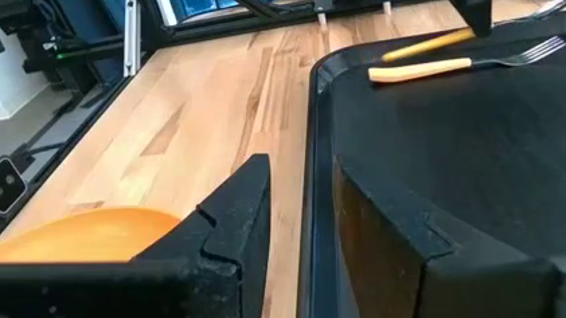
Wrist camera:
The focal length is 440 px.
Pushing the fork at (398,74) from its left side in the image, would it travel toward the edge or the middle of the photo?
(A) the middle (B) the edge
(B)
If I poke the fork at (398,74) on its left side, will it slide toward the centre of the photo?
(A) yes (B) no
(B)
